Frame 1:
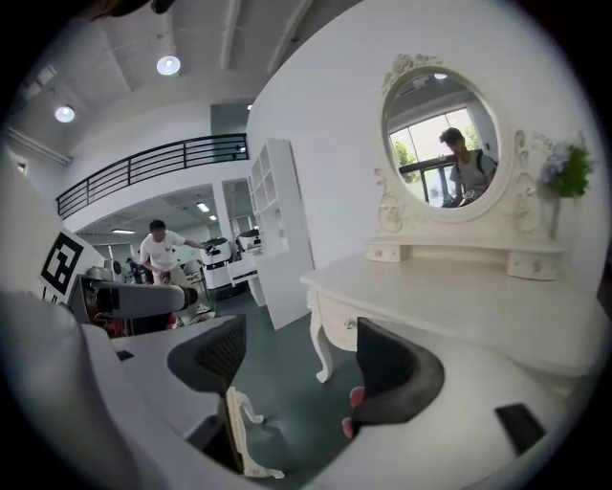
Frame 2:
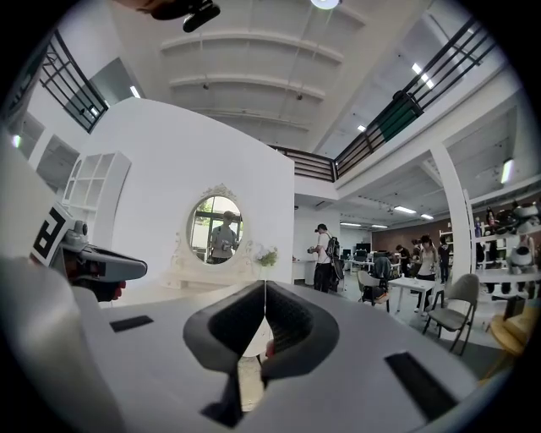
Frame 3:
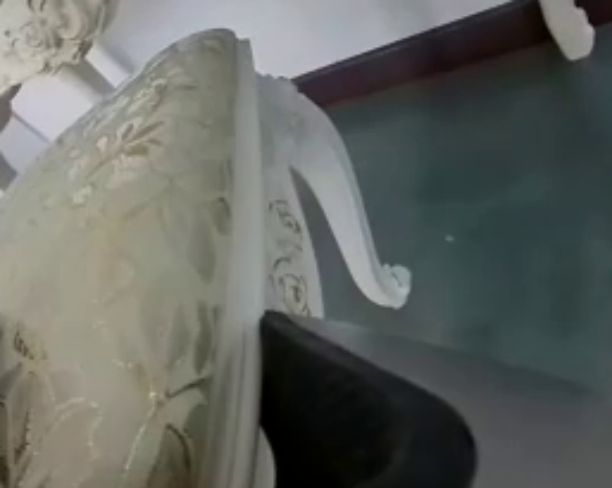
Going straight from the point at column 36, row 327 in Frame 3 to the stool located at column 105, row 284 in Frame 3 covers 2.2 cm.
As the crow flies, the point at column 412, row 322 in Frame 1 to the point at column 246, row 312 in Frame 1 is 195.6 cm.
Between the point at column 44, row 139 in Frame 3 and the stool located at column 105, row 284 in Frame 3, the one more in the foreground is the stool located at column 105, row 284 in Frame 3.
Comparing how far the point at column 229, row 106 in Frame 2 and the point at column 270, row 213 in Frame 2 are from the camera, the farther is the point at column 229, row 106 in Frame 2.
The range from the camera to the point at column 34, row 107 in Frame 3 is 101.3 cm.
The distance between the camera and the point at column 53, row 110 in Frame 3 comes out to 101.8 cm.
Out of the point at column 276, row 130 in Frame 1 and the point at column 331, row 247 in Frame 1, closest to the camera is the point at column 331, row 247 in Frame 1.
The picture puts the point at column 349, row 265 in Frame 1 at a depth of 61.8 cm.
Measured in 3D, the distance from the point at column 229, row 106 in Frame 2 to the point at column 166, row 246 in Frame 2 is 532.8 cm.
